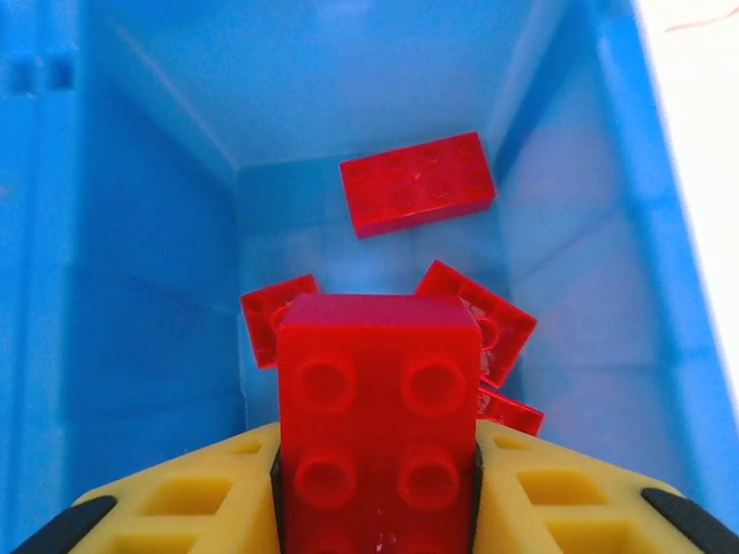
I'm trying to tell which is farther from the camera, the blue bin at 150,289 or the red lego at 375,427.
It's the blue bin.
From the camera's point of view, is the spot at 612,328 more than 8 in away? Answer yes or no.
no
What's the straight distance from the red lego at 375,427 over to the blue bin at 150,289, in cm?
9.9 cm
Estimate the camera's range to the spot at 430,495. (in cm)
Looks like 7.2 cm.
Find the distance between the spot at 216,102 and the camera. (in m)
It's roughly 0.169 m from the lens.
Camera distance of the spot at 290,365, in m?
Looks like 0.070 m.
